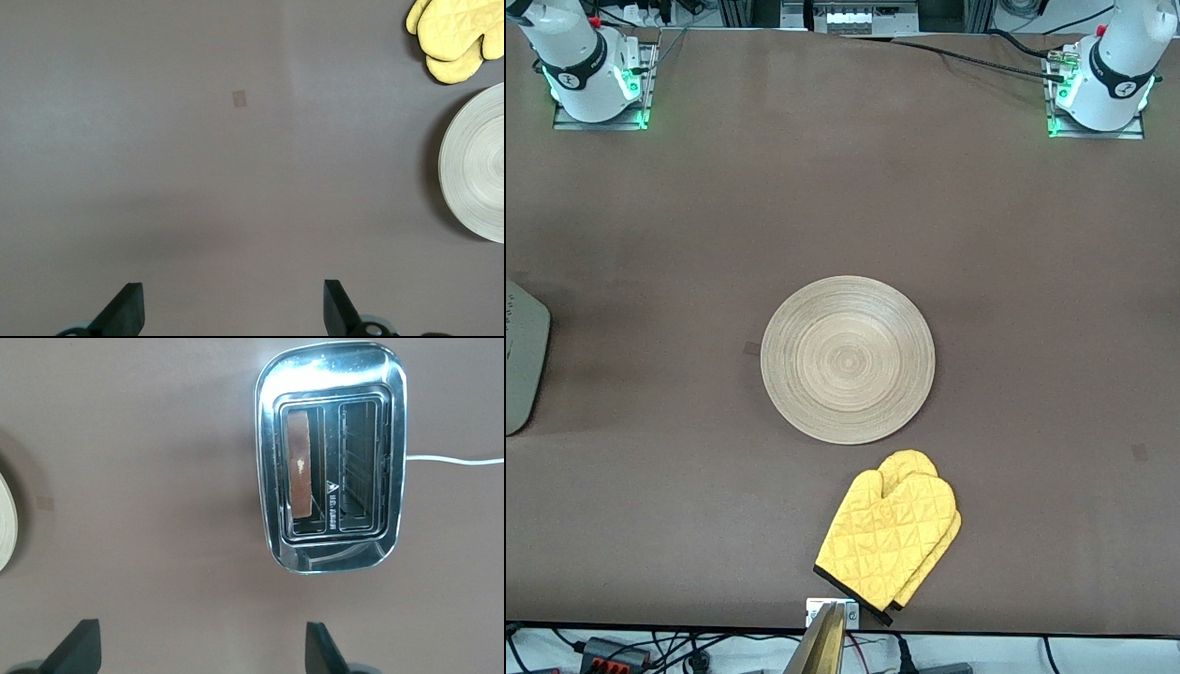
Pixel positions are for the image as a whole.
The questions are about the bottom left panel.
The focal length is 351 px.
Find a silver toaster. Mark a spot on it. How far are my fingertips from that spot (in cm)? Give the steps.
Where the fingertips would meet: at (207, 630), depth ≈ 16.4 cm
Silver toaster: at (331, 456), depth ≈ 37.0 cm
Forward = object depth - fingertip depth = 37.0 - 16.4 = 20.6 cm
Right of the fingertips ≈ 11.8 cm
Down from the fingertips ≈ -10.9 cm
Total distance = √(forward² + right² + down²) = √(20.6² + 11.8² + (-10.9)²) = 26.1 cm
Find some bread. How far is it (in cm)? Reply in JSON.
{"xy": [300, 469], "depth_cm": 32.6}
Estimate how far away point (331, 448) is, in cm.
36.7
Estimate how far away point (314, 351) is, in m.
0.340
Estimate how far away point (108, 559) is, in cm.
62.3
